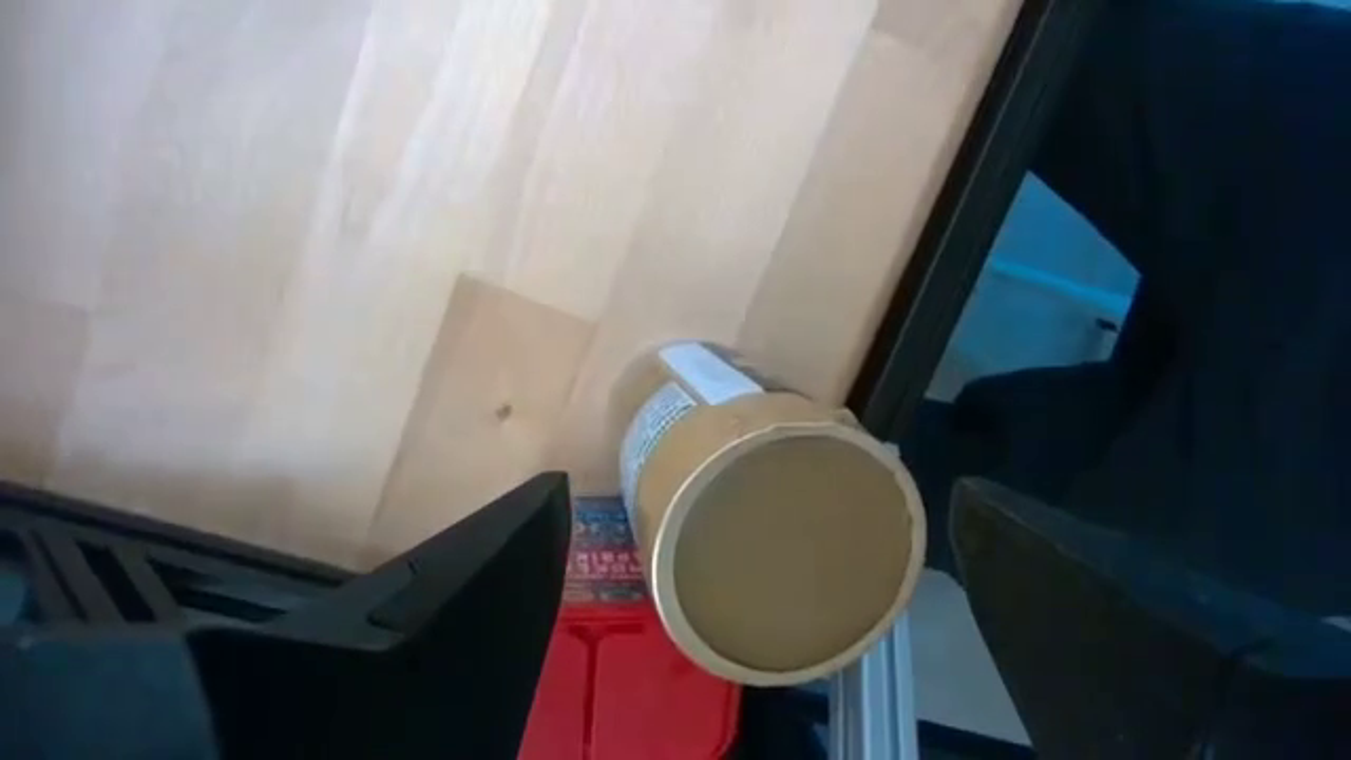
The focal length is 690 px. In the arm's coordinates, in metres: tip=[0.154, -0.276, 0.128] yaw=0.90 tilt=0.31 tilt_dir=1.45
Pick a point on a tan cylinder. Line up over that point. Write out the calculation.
Tan cylinder: at (771, 497)
Where the gripper would land: (703, 464)
Offset right in the image ≈ 0.014 m
Offset up in the image ≈ -0.008 m
Image right, in the arm's axes = (cos(yaw), sin(yaw)) = (cos(0.90), sin(0.90)) = (0.622, 0.783)
Image up, in the arm's axes = (-sin(yaw), cos(yaw)) = (-0.783, 0.622)
Move = offset right × image right + offset up × image up = 0.014 × (0.622, 0.783) + (-0.008) × (-0.783, 0.622) = (0.015, 0.006) m
Goal = tip + move = (0.154, -0.276) + (0.015, 0.006) = (0.169, -0.270) m
Length of the move = √(0.015² + 0.006²) = 0.016 m
Already lined up (within 0.02 m)? 0.016 < 0.02, so yes
